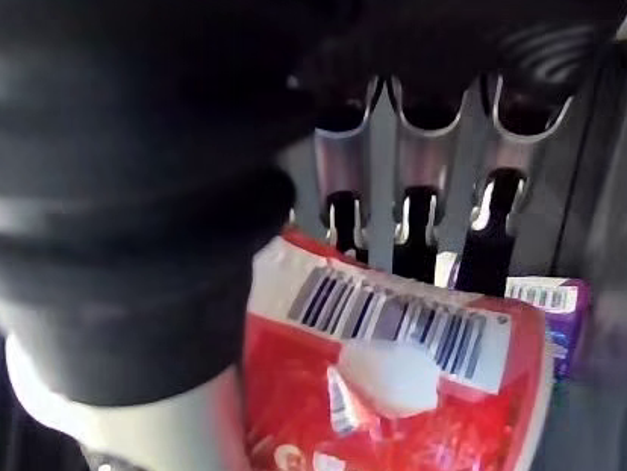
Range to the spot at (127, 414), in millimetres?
~66 mm.
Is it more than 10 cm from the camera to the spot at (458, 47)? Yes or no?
No.
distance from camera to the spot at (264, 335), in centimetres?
~9.7 cm.
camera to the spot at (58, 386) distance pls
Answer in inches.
~2.5 in.
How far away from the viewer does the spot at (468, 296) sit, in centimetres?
~10.1 cm.
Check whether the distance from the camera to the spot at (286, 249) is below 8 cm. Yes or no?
No.
